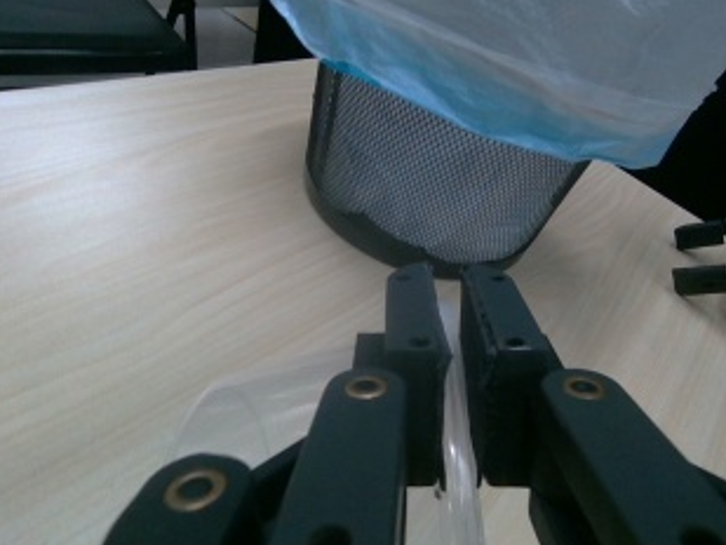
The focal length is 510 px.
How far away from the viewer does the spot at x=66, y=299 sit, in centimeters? Somewhere near 25.9 cm.
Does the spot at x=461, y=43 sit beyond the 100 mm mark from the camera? yep
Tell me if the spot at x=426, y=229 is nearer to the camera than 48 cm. yep
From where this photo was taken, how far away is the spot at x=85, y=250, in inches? Roughly 11.2 in.
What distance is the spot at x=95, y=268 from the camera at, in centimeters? It's about 27.7 cm away.
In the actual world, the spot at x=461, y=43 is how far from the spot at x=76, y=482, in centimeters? Roughly 23.7 cm.
